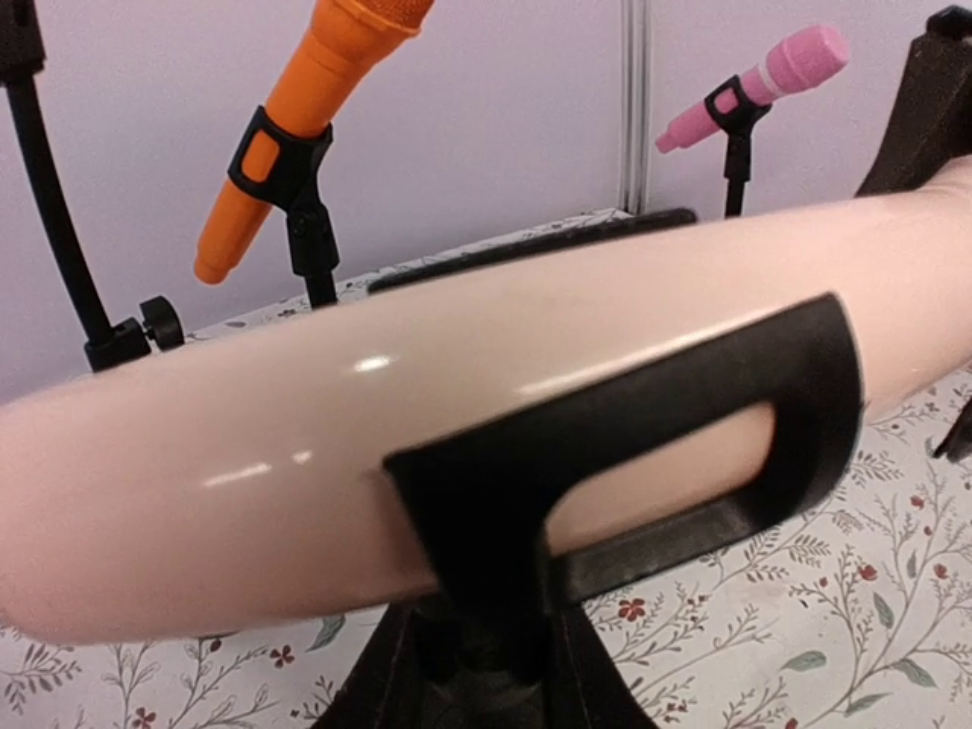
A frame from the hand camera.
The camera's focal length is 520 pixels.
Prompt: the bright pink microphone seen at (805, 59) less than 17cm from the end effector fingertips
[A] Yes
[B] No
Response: [B]

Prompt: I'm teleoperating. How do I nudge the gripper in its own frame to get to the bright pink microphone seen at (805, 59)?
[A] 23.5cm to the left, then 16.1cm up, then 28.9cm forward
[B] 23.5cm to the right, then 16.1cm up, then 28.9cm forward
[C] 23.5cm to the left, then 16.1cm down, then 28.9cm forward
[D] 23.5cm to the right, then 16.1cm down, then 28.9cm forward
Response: [B]

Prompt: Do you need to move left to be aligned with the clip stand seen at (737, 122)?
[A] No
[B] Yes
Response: [A]

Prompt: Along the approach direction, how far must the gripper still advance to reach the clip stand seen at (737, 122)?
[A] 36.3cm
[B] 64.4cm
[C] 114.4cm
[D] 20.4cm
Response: [A]

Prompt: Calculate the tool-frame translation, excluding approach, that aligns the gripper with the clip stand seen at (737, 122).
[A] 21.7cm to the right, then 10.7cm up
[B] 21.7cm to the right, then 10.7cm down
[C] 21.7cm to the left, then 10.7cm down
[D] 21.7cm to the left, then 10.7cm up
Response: [A]

